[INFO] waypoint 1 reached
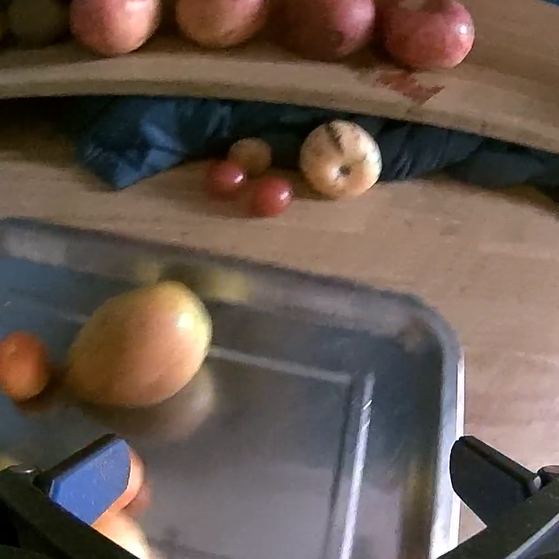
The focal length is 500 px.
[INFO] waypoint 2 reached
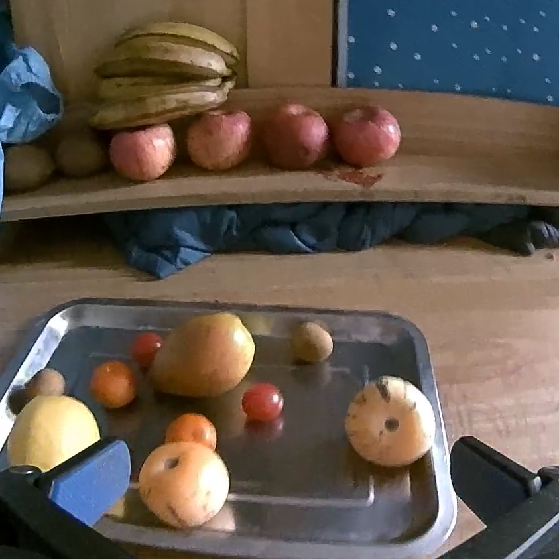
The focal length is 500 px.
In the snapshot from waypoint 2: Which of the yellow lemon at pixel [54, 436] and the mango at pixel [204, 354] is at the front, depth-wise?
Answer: The yellow lemon is closer to the camera.
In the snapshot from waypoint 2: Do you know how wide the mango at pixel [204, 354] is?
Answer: Around 0.072 metres across.
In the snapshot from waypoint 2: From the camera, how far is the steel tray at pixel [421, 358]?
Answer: I'd say 0.346 metres.
